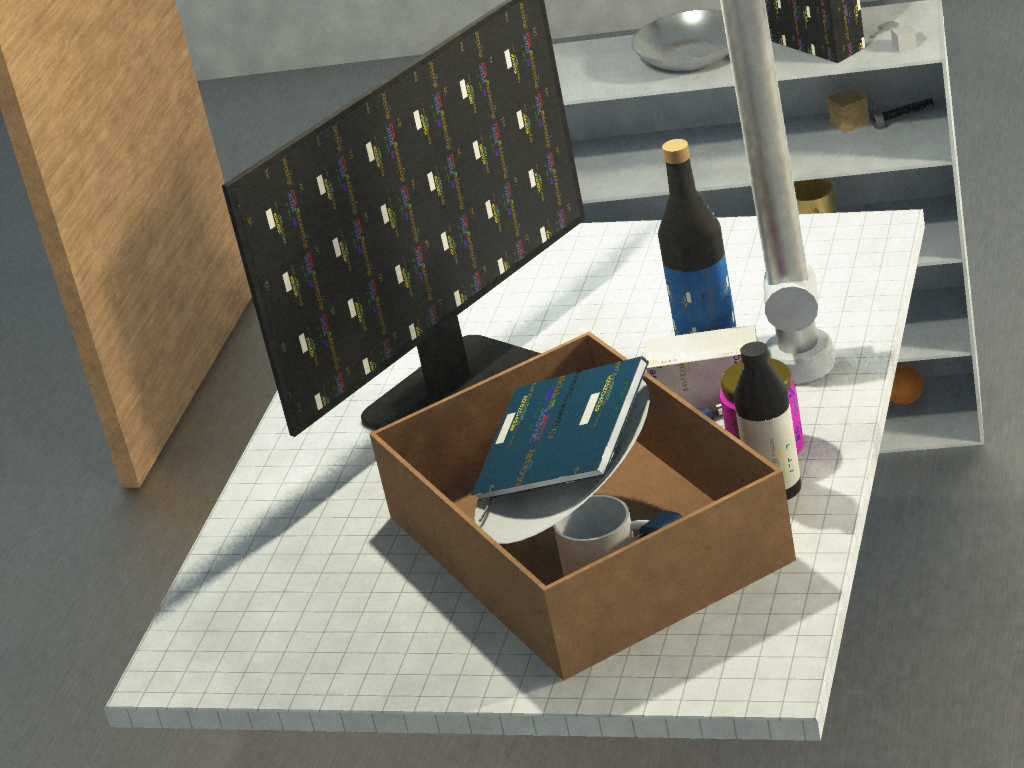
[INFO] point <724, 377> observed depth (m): 3.0
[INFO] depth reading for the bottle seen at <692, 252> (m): 3.1
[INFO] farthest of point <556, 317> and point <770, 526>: point <556, 317>
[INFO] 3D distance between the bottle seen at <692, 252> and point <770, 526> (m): 0.4
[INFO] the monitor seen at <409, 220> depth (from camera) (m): 3.1
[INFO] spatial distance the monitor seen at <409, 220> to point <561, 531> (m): 0.5
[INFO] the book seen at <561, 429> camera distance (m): 2.8
